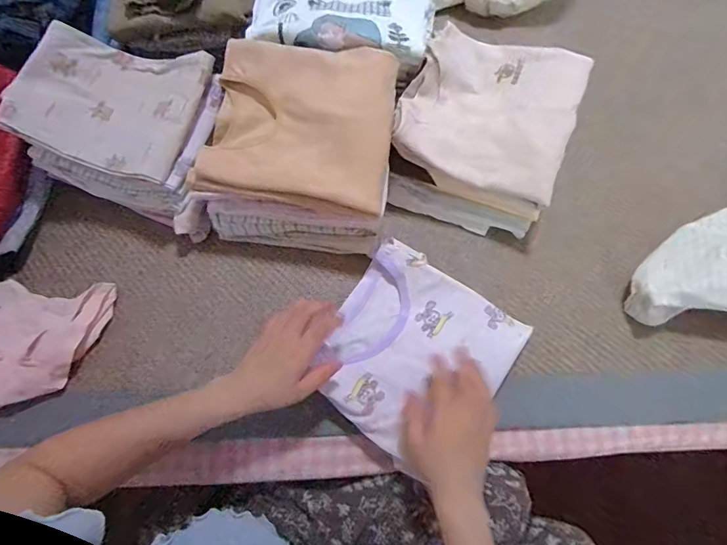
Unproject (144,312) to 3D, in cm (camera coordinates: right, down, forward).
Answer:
(-28.9, 5.2, 54.7)

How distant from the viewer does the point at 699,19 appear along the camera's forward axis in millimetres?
842

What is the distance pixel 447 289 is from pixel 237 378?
0.27 m

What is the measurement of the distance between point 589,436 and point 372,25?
1.983ft

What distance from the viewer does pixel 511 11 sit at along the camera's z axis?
2.545 feet

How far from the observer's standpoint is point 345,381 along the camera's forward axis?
19.45 inches

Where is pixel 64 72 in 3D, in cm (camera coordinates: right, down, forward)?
(-39.5, -26.4, 54.3)

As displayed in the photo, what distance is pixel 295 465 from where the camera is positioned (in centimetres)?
50.9

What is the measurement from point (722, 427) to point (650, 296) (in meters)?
0.18

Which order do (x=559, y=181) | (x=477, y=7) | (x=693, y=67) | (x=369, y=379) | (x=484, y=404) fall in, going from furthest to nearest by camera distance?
(x=693, y=67), (x=477, y=7), (x=559, y=181), (x=369, y=379), (x=484, y=404)

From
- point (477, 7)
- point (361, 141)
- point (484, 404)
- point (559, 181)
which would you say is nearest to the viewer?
point (484, 404)

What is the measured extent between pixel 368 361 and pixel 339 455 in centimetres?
11.7

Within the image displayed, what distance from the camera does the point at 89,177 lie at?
0.58 metres

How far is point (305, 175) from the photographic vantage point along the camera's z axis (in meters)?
0.55

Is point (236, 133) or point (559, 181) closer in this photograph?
point (236, 133)

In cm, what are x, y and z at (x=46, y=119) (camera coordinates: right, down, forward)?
(-40.7, -19.6, 52.7)

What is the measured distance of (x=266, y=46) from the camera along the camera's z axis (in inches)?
21.70

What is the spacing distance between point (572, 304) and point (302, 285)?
357 millimetres

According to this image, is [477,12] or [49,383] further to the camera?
[477,12]

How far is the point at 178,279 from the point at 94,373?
0.15 m

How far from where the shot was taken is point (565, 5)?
812 millimetres

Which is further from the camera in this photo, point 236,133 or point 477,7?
point 477,7

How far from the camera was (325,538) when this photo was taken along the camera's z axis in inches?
19.28
